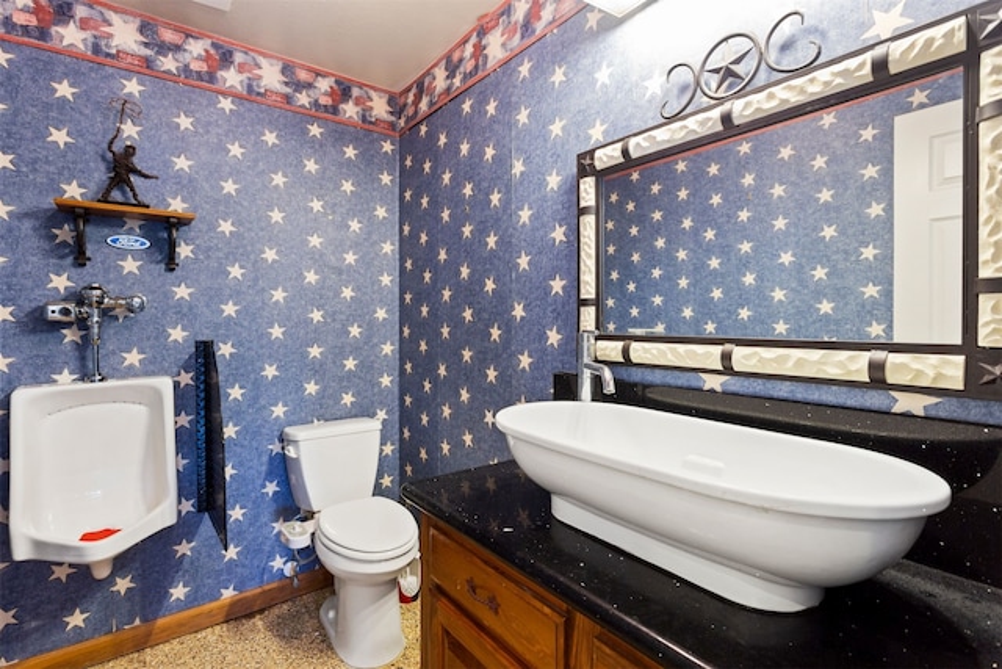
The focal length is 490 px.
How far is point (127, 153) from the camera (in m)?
1.770
